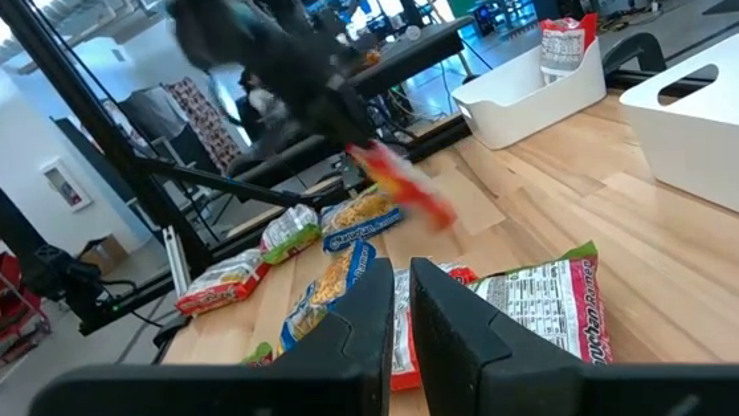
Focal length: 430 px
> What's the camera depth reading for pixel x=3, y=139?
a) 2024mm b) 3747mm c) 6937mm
b
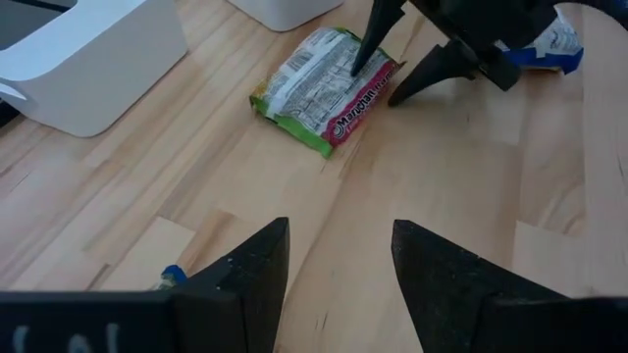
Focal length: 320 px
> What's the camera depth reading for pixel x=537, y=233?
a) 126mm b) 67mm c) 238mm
c
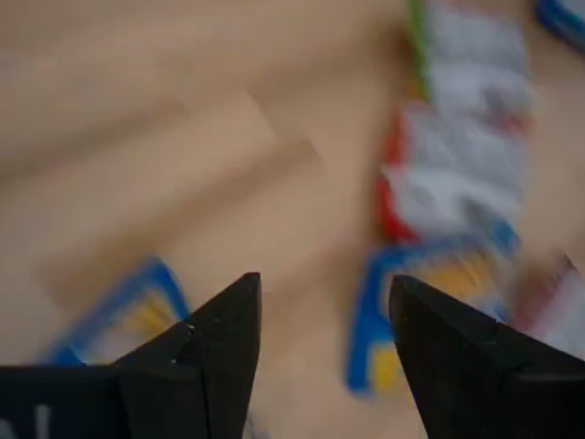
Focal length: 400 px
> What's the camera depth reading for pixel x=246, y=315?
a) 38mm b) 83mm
b
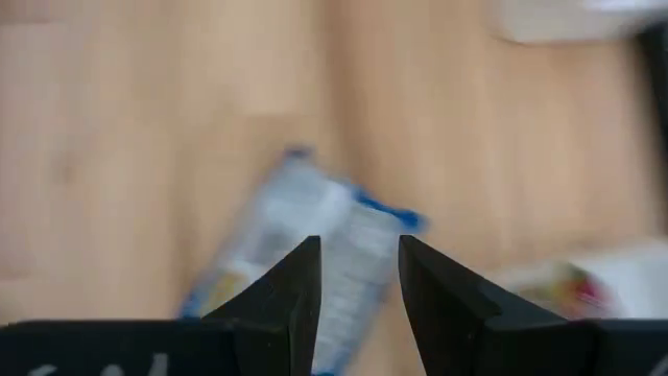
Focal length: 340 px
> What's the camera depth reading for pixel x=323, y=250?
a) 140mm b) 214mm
b
